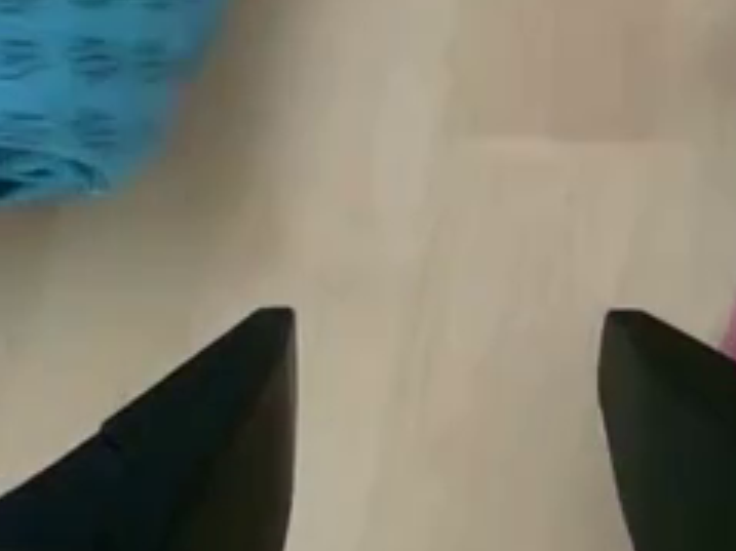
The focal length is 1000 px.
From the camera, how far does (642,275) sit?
0.215m

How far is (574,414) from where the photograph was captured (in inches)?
8.29

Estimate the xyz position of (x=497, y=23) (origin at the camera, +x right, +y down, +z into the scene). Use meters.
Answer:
(0.031, -0.062, 0.239)

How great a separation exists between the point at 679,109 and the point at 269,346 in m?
0.156

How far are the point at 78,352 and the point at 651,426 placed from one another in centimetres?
17.9

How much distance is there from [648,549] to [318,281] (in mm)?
145

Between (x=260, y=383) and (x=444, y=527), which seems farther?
(x=444, y=527)

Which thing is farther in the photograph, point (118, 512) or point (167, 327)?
point (167, 327)

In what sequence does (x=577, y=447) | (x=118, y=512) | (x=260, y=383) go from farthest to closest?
(x=577, y=447), (x=260, y=383), (x=118, y=512)

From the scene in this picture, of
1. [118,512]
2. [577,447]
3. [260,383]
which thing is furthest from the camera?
[577,447]

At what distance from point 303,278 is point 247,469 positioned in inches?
6.10

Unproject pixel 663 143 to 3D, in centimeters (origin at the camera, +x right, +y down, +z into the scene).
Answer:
(6.6, -3.0, 22.1)

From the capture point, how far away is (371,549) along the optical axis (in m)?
0.214

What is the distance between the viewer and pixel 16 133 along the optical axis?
0.633ft

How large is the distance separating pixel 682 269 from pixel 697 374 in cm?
12.9

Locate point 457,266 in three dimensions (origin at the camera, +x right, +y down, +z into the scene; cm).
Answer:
(2.0, -0.2, 22.5)

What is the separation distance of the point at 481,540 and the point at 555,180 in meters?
0.079

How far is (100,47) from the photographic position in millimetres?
205

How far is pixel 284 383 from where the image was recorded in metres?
0.093

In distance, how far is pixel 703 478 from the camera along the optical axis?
8.3 cm

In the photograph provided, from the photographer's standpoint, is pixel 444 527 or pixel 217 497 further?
pixel 444 527

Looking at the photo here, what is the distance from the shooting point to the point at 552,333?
8.50 inches

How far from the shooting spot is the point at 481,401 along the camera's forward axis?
21.6 cm
